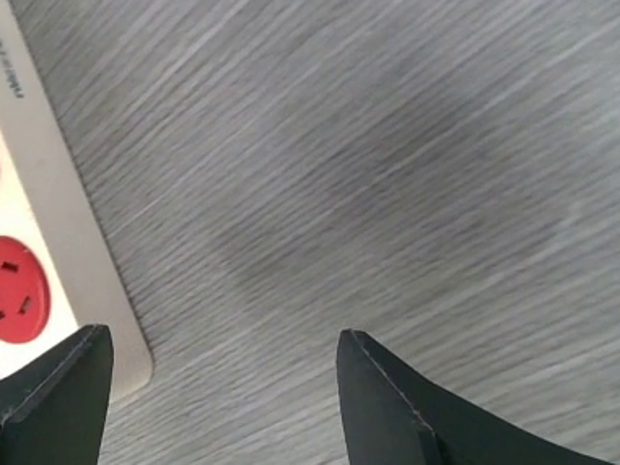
depth of pixel (178, 34)
A rough figure will do.
0.20m
quick check: pixel (36, 378) or pixel (392, 210) closer to cam?
pixel (36, 378)
Let me know whether pixel (318, 150) is farther from the camera than 0.3m.
no
What is the distance between the camera and pixel (581, 28)? A rough figure will do.
0.16m
Which of pixel (521, 443) and pixel (453, 86) is at the greater distance from the camera?
pixel (453, 86)
How far is pixel (453, 86) located from pixel (521, 443)? A rough figure will do.
0.11m
